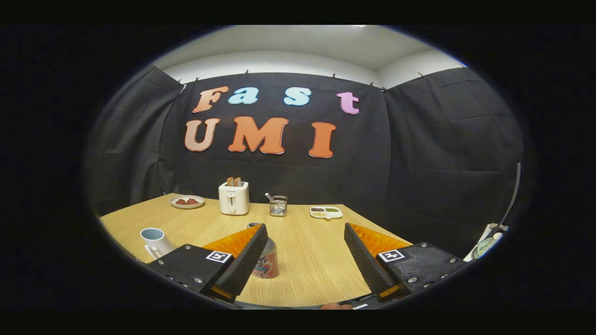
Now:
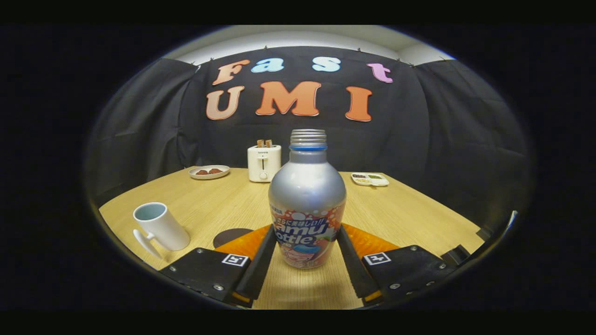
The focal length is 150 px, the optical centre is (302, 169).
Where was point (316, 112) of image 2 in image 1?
[282, 150]
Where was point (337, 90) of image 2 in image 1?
[303, 127]
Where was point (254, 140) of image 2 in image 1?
[225, 176]
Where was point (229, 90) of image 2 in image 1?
[206, 121]
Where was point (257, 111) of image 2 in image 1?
[229, 147]
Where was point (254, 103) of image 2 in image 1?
[228, 138]
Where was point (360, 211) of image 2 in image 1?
[307, 240]
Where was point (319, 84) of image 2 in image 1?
[287, 121]
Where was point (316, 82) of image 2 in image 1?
[284, 118]
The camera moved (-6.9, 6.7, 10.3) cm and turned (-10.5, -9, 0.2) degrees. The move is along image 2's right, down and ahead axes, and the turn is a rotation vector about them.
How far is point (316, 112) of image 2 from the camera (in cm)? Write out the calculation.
In image 1: (282, 150)
Lens distortion: too large to triangulate
Depth: about 82.7 cm
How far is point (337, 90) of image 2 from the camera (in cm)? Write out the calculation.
In image 1: (303, 127)
Lens distortion: too large to triangulate
Depth: about 79.0 cm
